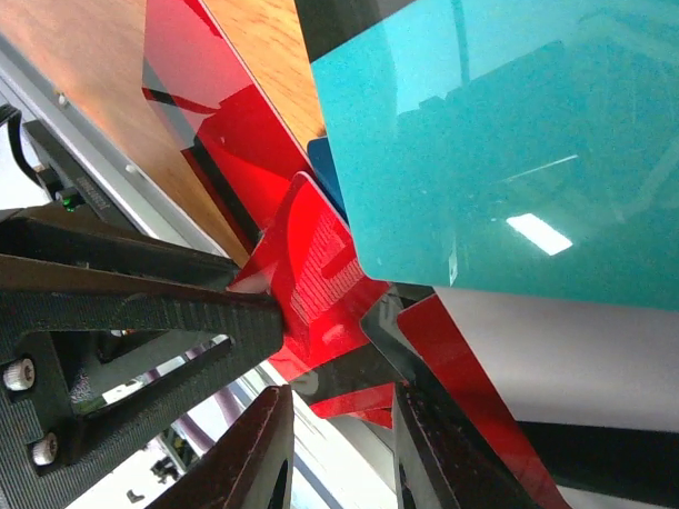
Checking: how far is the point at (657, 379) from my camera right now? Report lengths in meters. 0.051m.
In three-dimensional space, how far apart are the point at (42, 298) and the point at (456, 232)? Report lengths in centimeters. 8.6cm.
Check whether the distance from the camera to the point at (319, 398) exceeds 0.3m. No.
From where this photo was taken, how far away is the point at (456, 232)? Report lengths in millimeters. 61mm.
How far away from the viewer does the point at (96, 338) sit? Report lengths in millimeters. 145mm.
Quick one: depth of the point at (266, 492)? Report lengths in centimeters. 7.5cm.
